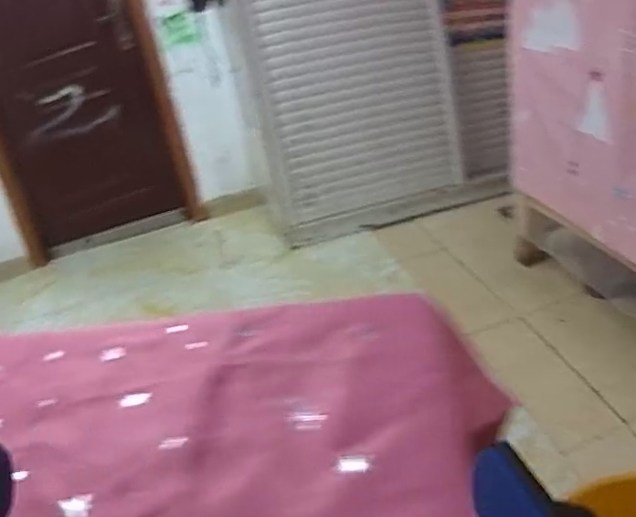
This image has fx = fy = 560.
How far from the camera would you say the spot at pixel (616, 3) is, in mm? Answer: 1128mm
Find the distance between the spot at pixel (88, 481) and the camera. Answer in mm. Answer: 234mm
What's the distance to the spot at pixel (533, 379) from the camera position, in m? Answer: 1.316m
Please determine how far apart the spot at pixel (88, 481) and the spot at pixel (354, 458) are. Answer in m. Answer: 0.125m
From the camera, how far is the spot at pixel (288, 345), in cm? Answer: 30.9cm
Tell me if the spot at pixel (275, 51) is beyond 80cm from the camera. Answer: yep
